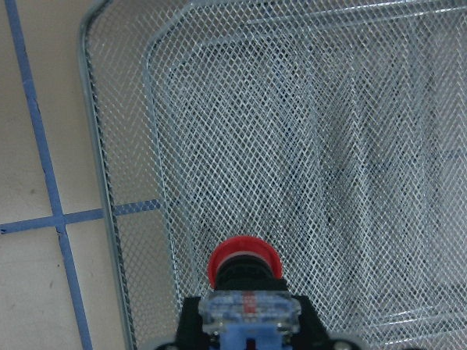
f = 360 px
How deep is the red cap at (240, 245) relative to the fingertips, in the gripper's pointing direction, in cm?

~4.0 centimeters.

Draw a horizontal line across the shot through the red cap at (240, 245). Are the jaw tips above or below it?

Below.

